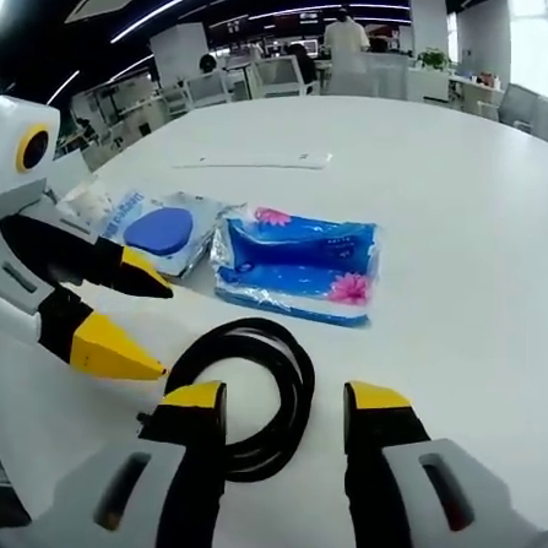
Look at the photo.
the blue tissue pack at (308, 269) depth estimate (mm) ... 211
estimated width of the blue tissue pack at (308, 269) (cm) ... 14
